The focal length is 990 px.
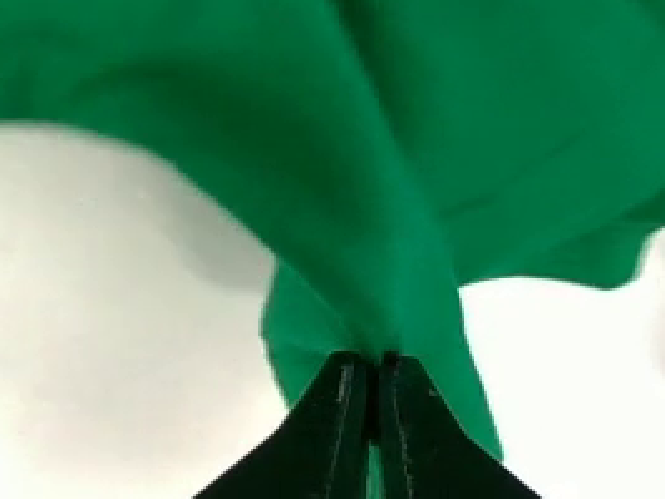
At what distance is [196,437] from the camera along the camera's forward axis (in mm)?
262

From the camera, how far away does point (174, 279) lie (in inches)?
9.07

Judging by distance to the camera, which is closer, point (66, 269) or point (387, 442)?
point (387, 442)

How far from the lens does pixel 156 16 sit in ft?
0.602

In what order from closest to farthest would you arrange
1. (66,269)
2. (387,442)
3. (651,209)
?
(387,442) < (66,269) < (651,209)

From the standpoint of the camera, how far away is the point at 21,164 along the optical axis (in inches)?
7.88

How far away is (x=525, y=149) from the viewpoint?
8.41 inches

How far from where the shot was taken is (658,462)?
35.4 cm

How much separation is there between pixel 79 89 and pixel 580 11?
0.099 meters

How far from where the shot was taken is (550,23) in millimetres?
194

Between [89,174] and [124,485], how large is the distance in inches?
3.75

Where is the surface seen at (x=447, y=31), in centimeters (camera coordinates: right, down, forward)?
(2.3, -4.3, 19.4)

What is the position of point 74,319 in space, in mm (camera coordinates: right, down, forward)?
(-58, 16, 227)

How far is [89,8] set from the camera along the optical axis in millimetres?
180

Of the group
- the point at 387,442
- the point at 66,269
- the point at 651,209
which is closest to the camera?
the point at 387,442

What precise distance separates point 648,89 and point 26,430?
0.537 feet

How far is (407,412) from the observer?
0.113m

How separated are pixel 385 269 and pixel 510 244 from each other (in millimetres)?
61

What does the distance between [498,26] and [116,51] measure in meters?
0.074

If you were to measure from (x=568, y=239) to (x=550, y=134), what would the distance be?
0.032 meters

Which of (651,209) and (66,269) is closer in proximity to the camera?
(66,269)

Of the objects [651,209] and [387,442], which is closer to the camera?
[387,442]

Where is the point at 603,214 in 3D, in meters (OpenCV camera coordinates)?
(0.063, -0.008, 0.227)
